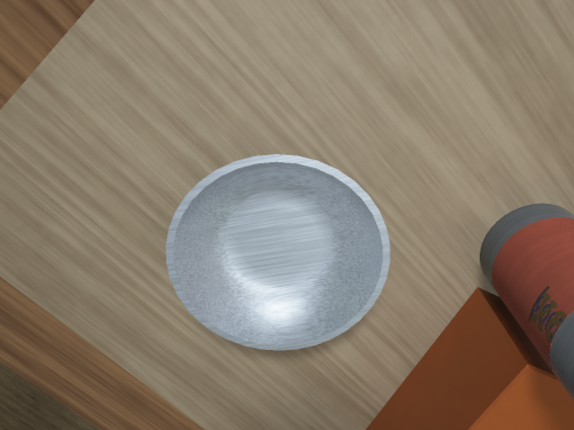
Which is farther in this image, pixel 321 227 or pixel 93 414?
pixel 93 414

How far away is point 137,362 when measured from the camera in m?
0.249

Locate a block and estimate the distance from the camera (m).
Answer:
(482,401), 0.194 m

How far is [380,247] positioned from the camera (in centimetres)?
19.6

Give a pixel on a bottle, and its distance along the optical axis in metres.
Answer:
[557,295], 0.165 metres

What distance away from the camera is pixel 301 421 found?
0.266 meters

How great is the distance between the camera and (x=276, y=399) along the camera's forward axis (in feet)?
0.851

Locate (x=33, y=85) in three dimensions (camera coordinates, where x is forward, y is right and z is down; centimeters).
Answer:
(19.1, -10.1, -5.1)

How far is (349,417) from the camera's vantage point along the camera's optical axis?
265 mm

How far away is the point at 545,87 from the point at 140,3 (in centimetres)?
16.0

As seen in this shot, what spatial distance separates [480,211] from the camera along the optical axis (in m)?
0.213

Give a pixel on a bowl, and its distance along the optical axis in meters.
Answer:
(278, 252), 0.217 meters

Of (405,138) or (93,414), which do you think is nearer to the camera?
(405,138)

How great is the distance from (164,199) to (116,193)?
0.070 feet

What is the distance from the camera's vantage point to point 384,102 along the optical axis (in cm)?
19.4

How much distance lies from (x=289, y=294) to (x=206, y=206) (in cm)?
6.0

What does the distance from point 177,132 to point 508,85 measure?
134 mm

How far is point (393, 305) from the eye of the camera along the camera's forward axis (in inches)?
9.22

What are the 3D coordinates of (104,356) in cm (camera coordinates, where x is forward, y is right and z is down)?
(24.9, -9.5, 7.4)
